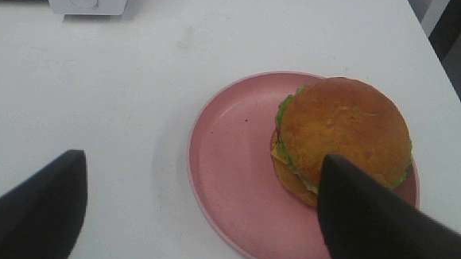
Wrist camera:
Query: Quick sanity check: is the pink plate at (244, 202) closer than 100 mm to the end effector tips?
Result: no
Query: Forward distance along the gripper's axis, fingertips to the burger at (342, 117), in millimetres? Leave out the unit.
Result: 169
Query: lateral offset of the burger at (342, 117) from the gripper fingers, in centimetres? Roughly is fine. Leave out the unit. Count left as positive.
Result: -11
